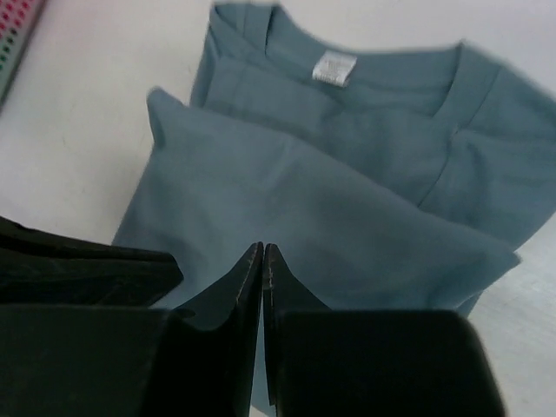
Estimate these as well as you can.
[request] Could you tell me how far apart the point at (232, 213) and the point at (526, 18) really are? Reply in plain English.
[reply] Around 22.2 centimeters, point to point.
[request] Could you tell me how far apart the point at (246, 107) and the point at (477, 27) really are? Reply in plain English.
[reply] Around 16.5 centimeters, point to point.
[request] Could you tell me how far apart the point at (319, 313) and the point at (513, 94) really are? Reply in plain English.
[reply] Around 22.8 centimeters, point to point.
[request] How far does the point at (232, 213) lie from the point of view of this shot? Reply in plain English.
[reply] Maybe 24.3 centimeters.
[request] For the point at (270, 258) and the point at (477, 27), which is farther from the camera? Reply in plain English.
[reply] The more distant is the point at (477, 27).
